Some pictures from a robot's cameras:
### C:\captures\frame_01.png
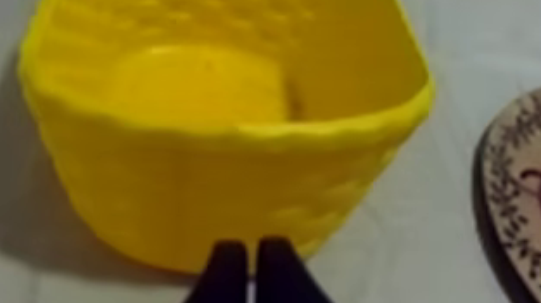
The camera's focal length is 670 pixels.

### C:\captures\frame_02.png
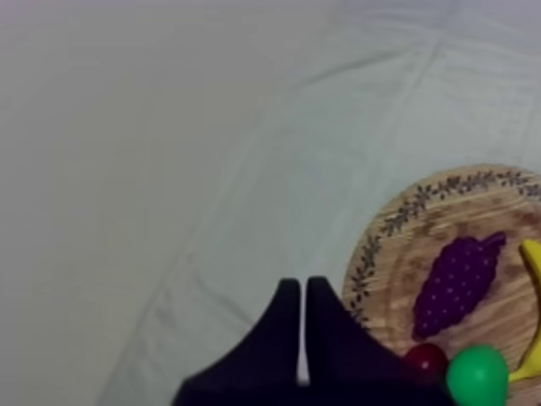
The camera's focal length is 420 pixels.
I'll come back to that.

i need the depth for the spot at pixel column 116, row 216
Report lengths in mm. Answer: 525 mm.
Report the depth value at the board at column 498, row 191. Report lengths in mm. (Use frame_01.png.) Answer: 414 mm.
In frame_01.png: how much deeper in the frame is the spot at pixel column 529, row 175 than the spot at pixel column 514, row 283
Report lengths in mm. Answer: 61 mm.
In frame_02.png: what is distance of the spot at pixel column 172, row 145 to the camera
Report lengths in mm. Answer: 553 mm.
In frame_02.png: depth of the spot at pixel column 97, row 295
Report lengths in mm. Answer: 541 mm.
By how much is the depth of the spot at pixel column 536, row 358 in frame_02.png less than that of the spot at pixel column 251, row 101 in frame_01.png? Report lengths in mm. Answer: 120 mm.
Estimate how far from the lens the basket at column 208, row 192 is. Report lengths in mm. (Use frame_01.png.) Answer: 283 mm.
